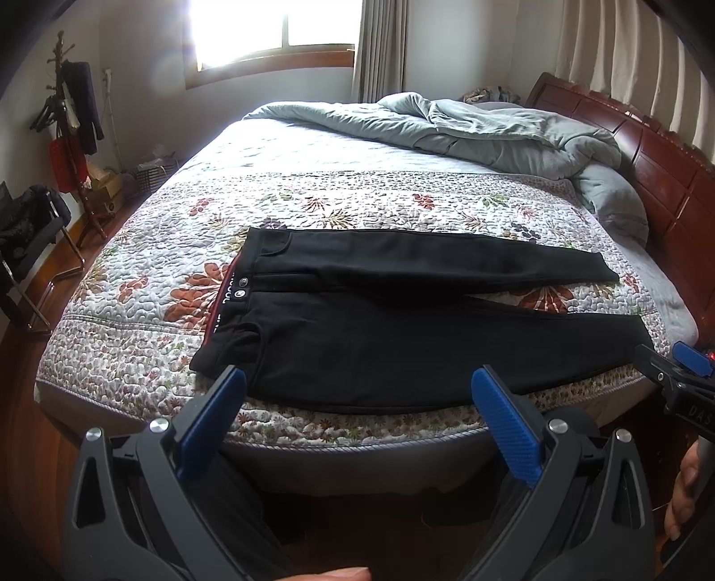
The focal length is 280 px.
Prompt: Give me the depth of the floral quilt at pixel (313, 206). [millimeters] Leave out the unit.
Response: 634

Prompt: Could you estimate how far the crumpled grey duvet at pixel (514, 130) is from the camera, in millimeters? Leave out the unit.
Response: 802

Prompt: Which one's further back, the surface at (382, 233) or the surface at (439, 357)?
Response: surface at (382, 233)

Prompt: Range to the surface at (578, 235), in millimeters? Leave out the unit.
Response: 614

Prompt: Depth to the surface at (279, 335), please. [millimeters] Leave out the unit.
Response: 351

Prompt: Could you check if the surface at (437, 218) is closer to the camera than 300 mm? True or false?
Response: false

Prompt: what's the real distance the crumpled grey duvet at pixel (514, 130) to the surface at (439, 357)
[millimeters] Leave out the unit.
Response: 983

